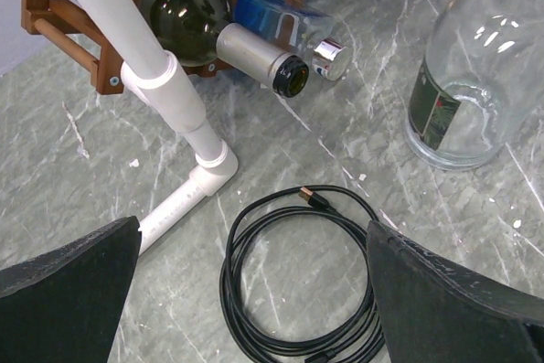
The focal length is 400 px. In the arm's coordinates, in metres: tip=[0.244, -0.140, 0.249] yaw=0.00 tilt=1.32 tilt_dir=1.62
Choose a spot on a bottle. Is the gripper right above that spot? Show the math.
Bottle: pixel (498, 49)
Going straight down, the gripper lands at: (315, 307)
Offset right in the image ≈ 0.140 m
Offset up in the image ≈ 0.135 m
Image right, in the arm's axes = (cos(yaw), sin(yaw)) = (cos(0.00), sin(0.00)) = (1.000, 0.000)
Image up, in the arm's axes = (-sin(yaw), cos(yaw)) = (0.000, 1.000)
Move = offset right × image right + offset up × image up = 0.140 × (1.000, 0.000) + 0.135 × (0.000, 1.000) = (0.140, 0.135) m
New position = tip + move = (0.244, -0.140) + (0.140, 0.135) = (0.384, -0.005) m
Length of the move = √(0.140² + 0.135²) = 0.194 m
Lined up (within 0.02 m)? 0.194 ≥ 0.02, so no
